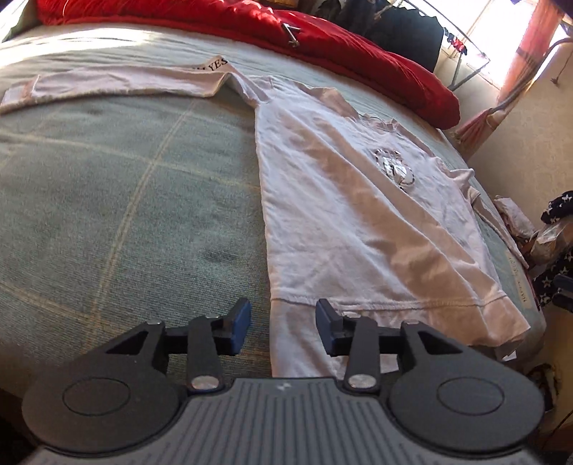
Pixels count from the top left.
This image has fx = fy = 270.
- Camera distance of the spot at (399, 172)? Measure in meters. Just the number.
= 0.382
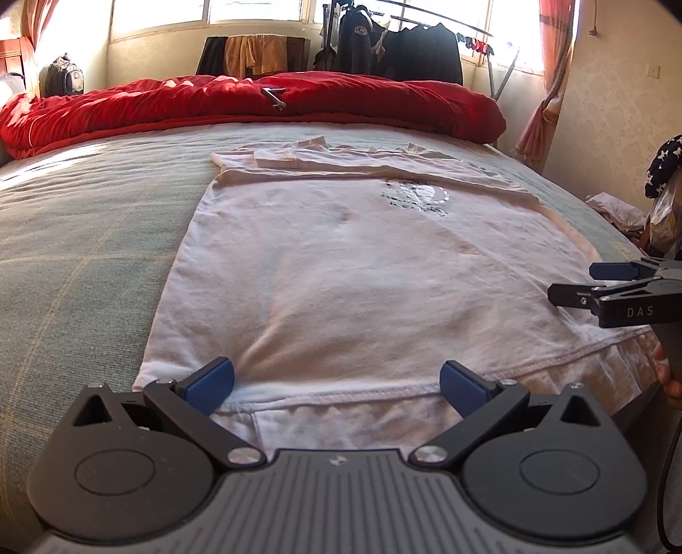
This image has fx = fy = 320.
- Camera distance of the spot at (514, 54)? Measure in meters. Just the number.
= 1.606
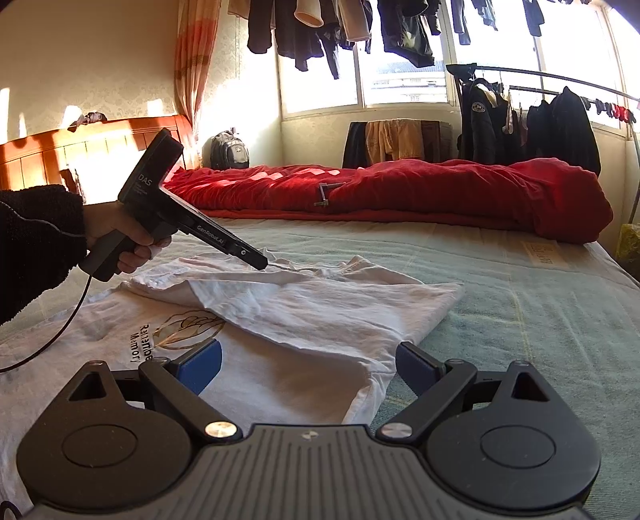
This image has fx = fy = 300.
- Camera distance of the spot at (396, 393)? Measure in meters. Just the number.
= 0.189
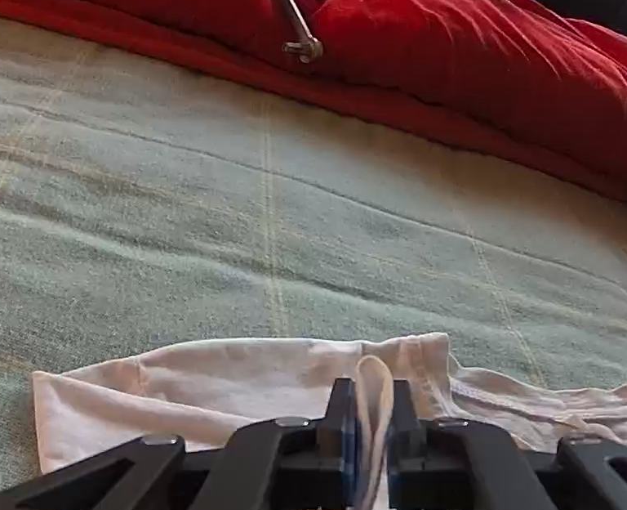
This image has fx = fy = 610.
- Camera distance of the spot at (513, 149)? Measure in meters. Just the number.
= 0.619
